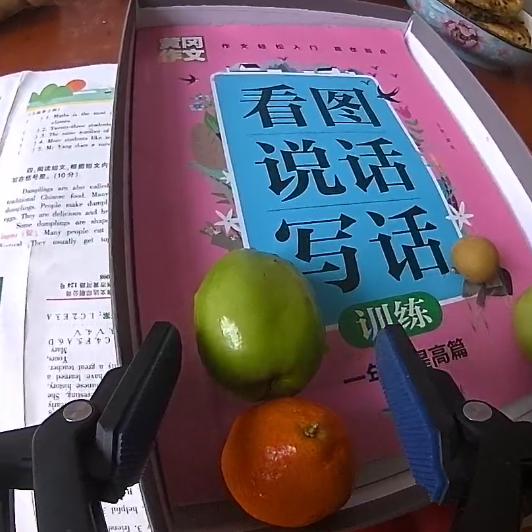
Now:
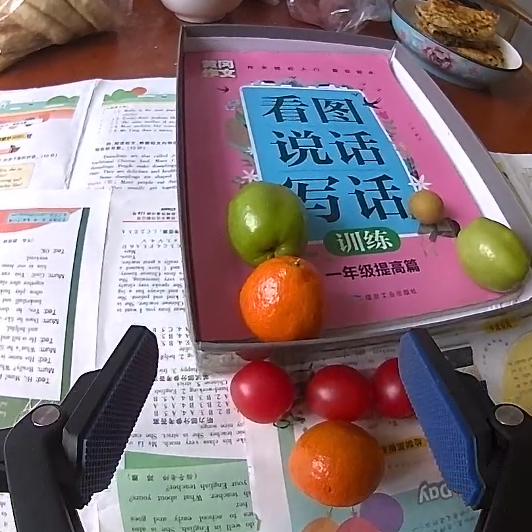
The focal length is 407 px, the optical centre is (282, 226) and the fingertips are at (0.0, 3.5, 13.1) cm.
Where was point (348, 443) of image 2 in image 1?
out of view
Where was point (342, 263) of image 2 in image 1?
[366, 359]
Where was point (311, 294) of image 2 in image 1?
[336, 476]
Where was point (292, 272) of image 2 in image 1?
[306, 448]
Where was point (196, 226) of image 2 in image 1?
[147, 315]
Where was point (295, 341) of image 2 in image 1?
[310, 526]
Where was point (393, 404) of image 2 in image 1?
out of view
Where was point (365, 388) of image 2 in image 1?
out of view
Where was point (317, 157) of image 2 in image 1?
[322, 183]
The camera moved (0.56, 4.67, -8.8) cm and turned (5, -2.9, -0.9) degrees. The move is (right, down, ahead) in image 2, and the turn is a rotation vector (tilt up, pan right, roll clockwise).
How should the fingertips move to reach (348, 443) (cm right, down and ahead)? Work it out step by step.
Match in image 1: out of view, so can't triangulate
Depth ≈ 14.6 cm
Right of the camera ≈ 2.7 cm
Down from the camera ≈ 8.8 cm
From the fingertips = (right, down, depth) − fingertips = (2.7, 8.8, 14.6) − (0.0, 3.5, 13.1) = (2.7, 5.3, 1.5) cm
Between the fingers? no
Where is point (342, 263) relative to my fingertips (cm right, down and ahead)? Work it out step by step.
Match in image 1: (366, 359)
Lens distortion: small
With the camera's turn undone = (366, 359) rotated by (-5, 2.9, 0.9) degrees = (388, 403)
Shift in y = 403 − 263 = 140 px
Pixels from centre = 403 − 226 = 177 px
Depth = (focal length × move down − pixels from centre × move ahead) ÷ shift = (407 × 4.67 − 177 × (-8.8)) ÷ 140 = (1900.69 − (-1557.6)) ÷ 140 = 3458.29 ÷ 140 = 24.7 cm
Right of the camera = (x − centre x) × depth ÷ focal length = (342 − 282) × 24.7 ÷ 407 = 3.6 cm
Down from the camera = (y − centre y) × depth ÷ focal length = (263 − 226) × 24.7 ÷ 407 = 2.2 cm
From the fingertips = (right, down, depth) − fingertips = (3.6, 2.2, 24.7) − (0.0, 3.5, 13.1) = (3.6, -1.3, 11.6) cm
Between the fingers? no
